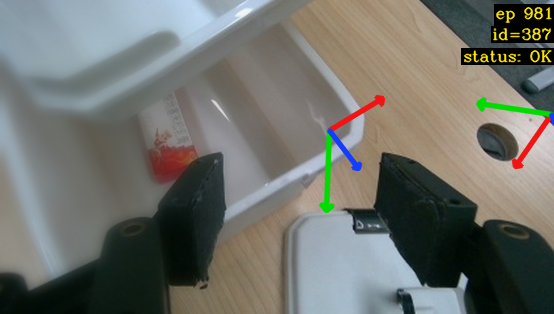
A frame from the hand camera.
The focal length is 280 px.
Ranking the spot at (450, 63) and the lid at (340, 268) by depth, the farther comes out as the spot at (450, 63).
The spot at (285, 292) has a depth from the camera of 24.4 cm.
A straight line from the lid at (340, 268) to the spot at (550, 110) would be 151.5 cm long.
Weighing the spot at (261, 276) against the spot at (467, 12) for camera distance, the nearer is the spot at (261, 276).
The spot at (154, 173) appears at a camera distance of 25.1 cm.
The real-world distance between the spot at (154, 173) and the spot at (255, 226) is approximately 10.3 cm.
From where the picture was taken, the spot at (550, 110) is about 120.6 cm away.
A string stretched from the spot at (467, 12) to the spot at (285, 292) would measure 172.4 cm.
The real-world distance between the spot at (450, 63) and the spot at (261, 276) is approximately 35.9 cm.
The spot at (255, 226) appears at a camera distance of 26.4 cm.
